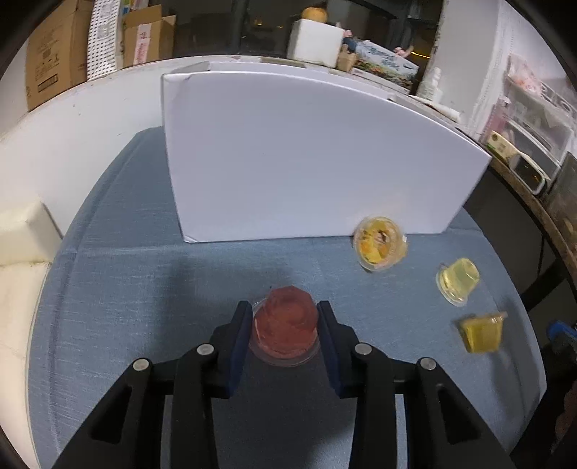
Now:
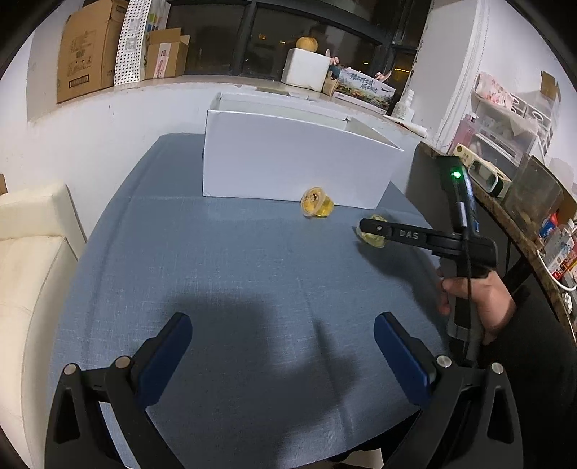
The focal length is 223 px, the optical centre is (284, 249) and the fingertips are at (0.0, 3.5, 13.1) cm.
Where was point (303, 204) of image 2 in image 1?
[358, 245]
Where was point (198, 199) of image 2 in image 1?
[177, 252]
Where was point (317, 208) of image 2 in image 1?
[390, 258]
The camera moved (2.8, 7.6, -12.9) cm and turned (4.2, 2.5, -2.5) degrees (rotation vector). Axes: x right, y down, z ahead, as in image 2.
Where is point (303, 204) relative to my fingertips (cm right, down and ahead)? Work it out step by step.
Same point in image 1: (358, 245)
Lens distortion: small
Corrected for the turn = (358, 245) rotated by (-4.2, -2.5, 2.5) degrees = (347, 264)
Shift in y = 264 - 204 = 60 px
Pixels from centre = 264 - 249 = 15 px
Depth = (focal length * move down - pixels from centre * move ahead) / shift = (223 * 7.6 - 15 * (-12.9)) / 60 = (1694.8 - (-193.5)) / 60 = 1888.3 / 60 = 31.5 cm
Right of the camera ≈ 2.7 cm
Down from the camera ≈ -6.5 cm
Offset = (right, down, depth) - fingertips = (2.7, -6.5, 31.5) - (0.0, 3.5, 13.1) = (2.7, -10.0, 18.4) cm
If I closed now, would that point be between the fingertips? no
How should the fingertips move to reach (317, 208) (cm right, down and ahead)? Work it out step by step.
Same point in image 1: (390, 258)
Lens distortion: small
Corrected for the turn = (390, 258) rotated by (-4.2, -2.5, 2.5) degrees = (378, 278)
Shift in y = 278 - 208 = 70 px
Pixels from centre = 278 - 249 = 29 px
Depth = (focal length * move down - pixels from centre * move ahead) / shift = (223 * 7.6 - 29 * (-12.9)) / 70 = (1694.8 - (-374.1)) / 70 = 2068.9 / 70 = 29.6 cm
Right of the camera ≈ 4.5 cm
Down from the camera ≈ -5.5 cm
Offset = (right, down, depth) - fingertips = (4.5, -5.5, 29.6) - (0.0, 3.5, 13.1) = (4.5, -9.0, 16.5) cm
If I closed now, would that point be between the fingertips? no
